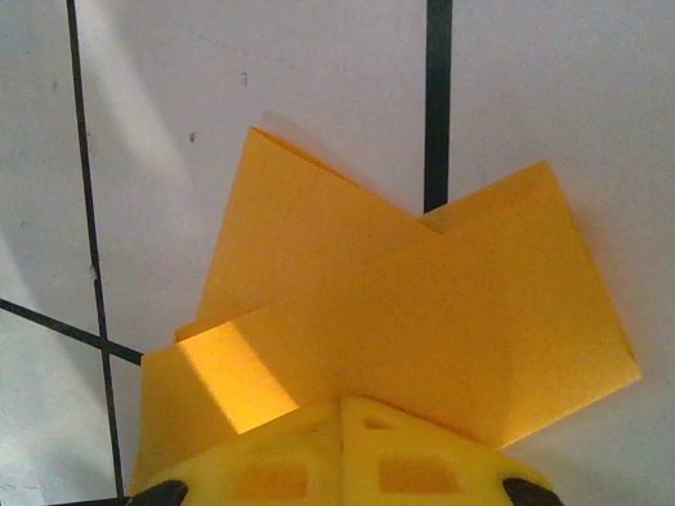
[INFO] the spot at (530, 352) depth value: 70 millimeters
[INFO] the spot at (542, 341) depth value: 69 millimeters
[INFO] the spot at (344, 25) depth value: 81 millimeters
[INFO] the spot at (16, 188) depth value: 159 millimeters
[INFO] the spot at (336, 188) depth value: 85 millimeters
